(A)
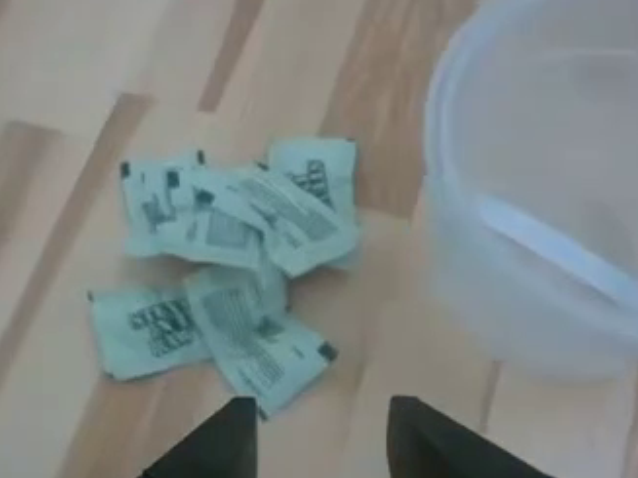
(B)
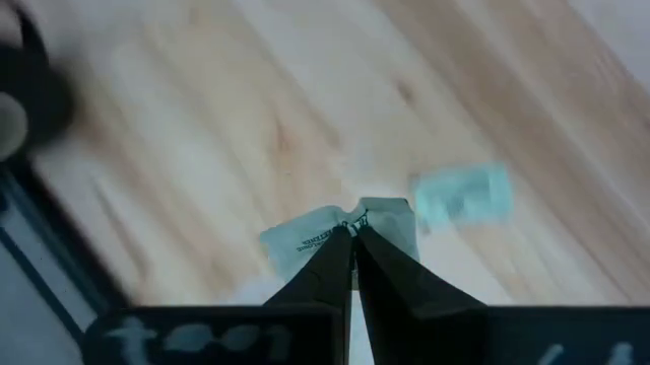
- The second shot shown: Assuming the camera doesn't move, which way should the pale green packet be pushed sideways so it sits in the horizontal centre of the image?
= left
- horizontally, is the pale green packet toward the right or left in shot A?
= left
